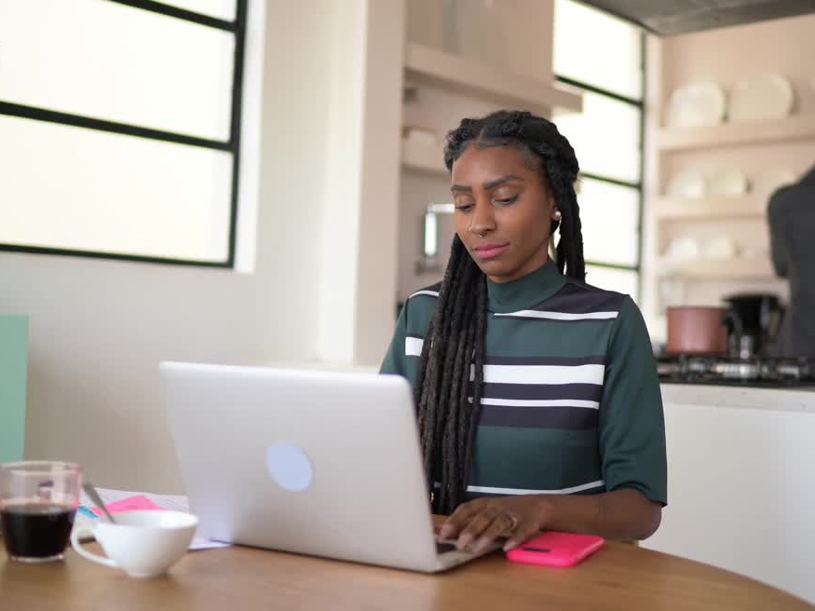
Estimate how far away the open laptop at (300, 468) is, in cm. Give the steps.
Edges: (162, 364), (476, 555)
Real span ≈ 35.5 cm
Span in pixels = √((476 - 162)² + (555 - 364)²) = 368 px
Focal length ≈ 1110 px
Depth = focal length × real span / span in pixels = 1110 × 35.5 / 368 = 107.1 cm
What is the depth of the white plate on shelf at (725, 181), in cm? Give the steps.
Edges: (706, 183), (750, 183)
Real span ≈ 22.8 cm
Span in pixels = 750 - 706 = 44 px
Depth = focal length × real span / span in pixels = 1110 × 22.8 / 44 = 575.2 cm
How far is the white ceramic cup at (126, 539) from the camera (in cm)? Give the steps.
Edges: (70, 540), (195, 535)
Real span ≈ 11.8 cm
Span in pixels = √((195 - 70)² + (540 - 535)²) = 125 px
Depth = focal length × real span / span in pixels = 1110 × 11.8 / 125 = 104.8 cm
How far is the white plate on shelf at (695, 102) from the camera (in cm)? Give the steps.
Edges: (666, 105), (727, 105)
Real span ≈ 32.3 cm
Span in pixels = 727 - 666 = 61 px
Depth = focal length × real span / span in pixels = 1110 × 32.3 / 61 = 587.8 cm
